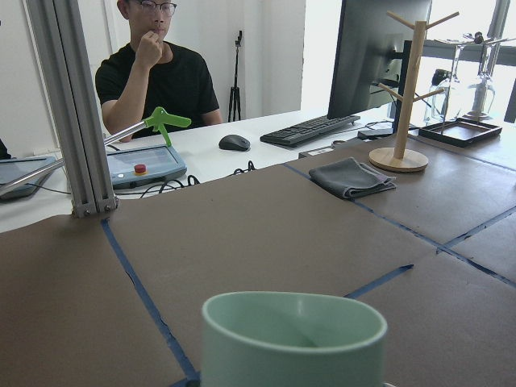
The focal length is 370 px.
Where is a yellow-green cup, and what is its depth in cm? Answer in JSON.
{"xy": [244, 322], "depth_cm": 16.7}
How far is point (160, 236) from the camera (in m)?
0.57
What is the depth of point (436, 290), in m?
0.46
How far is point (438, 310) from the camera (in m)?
0.43
